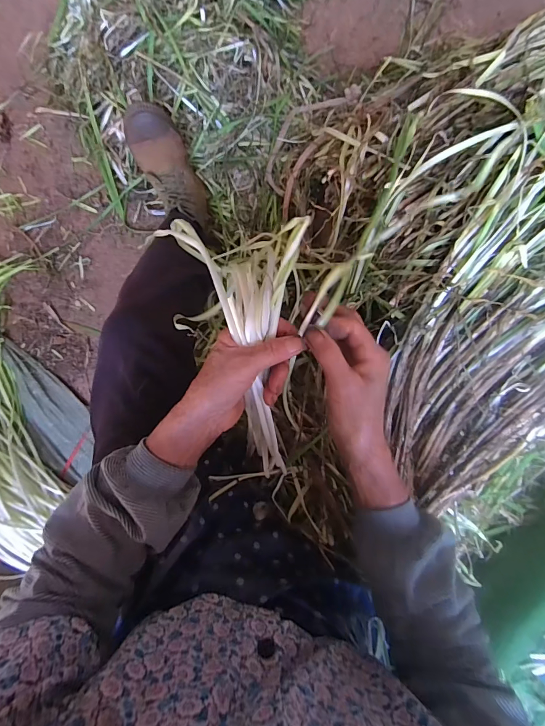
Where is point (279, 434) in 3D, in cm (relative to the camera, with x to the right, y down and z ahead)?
(0.9, 9.3, 47.6)

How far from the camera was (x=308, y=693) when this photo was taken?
0.810 ft

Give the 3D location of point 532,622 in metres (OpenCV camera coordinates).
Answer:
(0.399, 0.398, 0.562)

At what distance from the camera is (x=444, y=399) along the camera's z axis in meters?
0.425

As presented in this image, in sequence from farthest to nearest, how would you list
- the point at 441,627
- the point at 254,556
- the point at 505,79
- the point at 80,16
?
the point at 80,16 → the point at 505,79 → the point at 254,556 → the point at 441,627

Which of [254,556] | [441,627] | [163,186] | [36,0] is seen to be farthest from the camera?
[36,0]

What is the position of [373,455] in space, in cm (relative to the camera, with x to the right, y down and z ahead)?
(8.4, 7.6, 30.2)

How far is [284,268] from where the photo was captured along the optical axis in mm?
321

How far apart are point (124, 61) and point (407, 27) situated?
0.668 metres

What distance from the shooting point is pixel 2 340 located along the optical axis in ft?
2.321

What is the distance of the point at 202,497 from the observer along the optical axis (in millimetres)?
425

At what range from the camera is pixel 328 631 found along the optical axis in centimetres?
34.0

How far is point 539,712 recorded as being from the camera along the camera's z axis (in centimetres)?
52.7

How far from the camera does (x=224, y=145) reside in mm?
699

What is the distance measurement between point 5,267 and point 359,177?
0.705 m

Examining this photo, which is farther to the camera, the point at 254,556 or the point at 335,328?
the point at 254,556

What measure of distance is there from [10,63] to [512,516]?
55.38 inches

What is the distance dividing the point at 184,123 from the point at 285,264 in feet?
1.783

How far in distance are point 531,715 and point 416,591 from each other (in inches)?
18.67

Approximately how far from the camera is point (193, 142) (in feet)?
2.294

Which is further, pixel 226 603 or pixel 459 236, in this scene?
pixel 459 236

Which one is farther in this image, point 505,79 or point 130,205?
point 130,205

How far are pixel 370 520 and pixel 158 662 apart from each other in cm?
19.2
